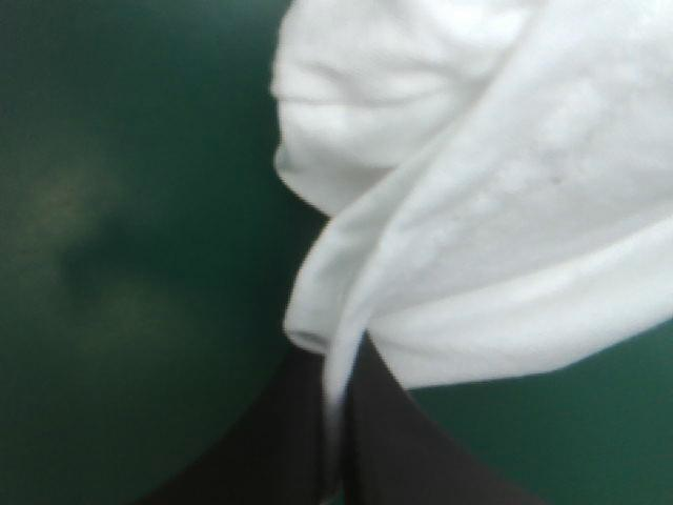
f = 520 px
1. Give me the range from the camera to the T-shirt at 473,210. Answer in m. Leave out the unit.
0.114
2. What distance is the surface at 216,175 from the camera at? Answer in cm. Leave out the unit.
10.6
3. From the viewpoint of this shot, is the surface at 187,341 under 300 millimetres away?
Yep.
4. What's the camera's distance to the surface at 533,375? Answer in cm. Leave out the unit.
13.0
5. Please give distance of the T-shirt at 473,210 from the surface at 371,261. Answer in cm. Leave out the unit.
2.5
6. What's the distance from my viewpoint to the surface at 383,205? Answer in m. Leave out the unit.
0.111
